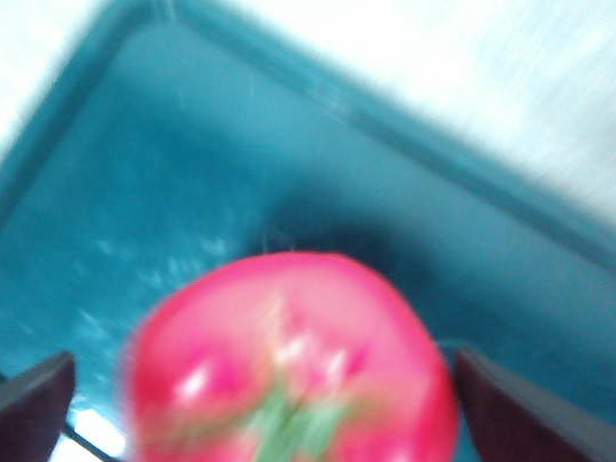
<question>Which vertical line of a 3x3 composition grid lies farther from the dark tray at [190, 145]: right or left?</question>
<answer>right</answer>
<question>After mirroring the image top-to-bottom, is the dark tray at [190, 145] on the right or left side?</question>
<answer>left</answer>
